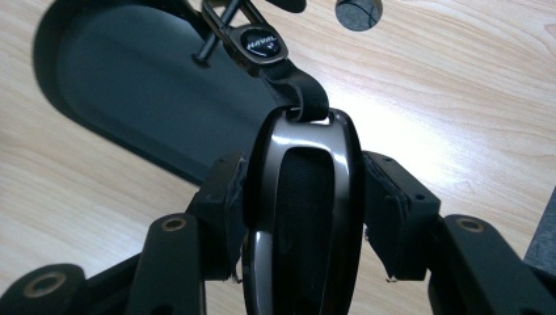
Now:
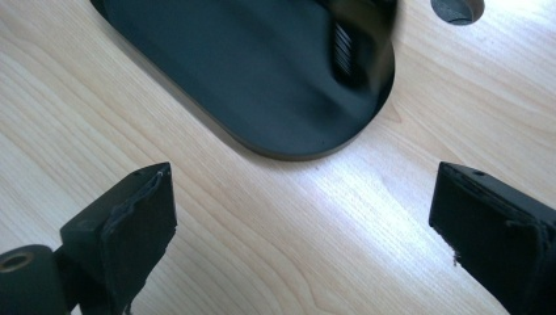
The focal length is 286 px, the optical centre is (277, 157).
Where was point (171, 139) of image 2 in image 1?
[157, 196]
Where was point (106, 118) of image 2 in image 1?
[103, 193]
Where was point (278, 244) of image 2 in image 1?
hidden
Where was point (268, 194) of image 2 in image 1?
hidden
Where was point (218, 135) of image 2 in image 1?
[191, 183]
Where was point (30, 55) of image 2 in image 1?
[24, 158]
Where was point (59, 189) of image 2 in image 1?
[89, 256]
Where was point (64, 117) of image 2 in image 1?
[71, 201]
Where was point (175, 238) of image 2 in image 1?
hidden
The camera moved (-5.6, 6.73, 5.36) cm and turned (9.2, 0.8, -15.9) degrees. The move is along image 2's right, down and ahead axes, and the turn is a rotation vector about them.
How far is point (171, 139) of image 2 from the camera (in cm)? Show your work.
Same point in image 1: (157, 196)
Lens distortion: small
With the camera's turn undone = (157, 196) rotated by (-9.2, -0.8, 15.9) degrees = (136, 207)
Disparity in y = 207 - 139 = 68 px
Pixels from centre = 207 - 157 = 50 px
Depth = (focal length × move down - pixels from centre × move ahead) / disparity = (286 × 6.73 - 50 × 5.36) / 68 = (1924.78 - 268) / 68 = 1656.78 / 68 = 24.4 cm
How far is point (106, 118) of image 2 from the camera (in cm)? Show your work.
Same point in image 1: (103, 193)
Lens distortion: small
With the camera's turn undone = (103, 193) rotated by (-9.2, -0.8, 15.9) degrees = (84, 189)
Disparity in y = 189 - 118 = 71 px
Pixels from centre = 189 - 157 = 32 px
Depth = (focal length × move down - pixels from centre × move ahead) / disparity = (286 × 6.73 - 32 × 5.36) / 71 = (1924.78 - 171.52) / 71 = 1753.26 / 71 = 24.7 cm
